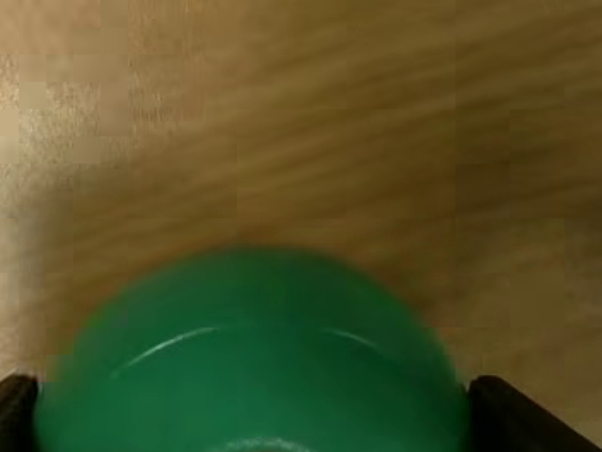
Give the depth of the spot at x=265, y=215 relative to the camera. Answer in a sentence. It's about 10.0 centimeters away.
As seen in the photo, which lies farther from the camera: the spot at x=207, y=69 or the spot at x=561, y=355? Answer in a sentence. The spot at x=561, y=355 is more distant.
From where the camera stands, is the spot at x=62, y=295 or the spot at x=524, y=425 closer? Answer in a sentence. The spot at x=524, y=425 is nearer.
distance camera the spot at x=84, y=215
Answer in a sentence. It's roughly 9.6 centimeters from the lens.
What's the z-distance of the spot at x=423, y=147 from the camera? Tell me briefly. About 10.1 centimeters from the camera.
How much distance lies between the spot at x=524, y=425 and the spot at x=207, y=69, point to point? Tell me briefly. 6.0 centimeters
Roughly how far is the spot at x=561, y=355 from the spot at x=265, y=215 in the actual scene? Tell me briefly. roughly 5.5 centimeters
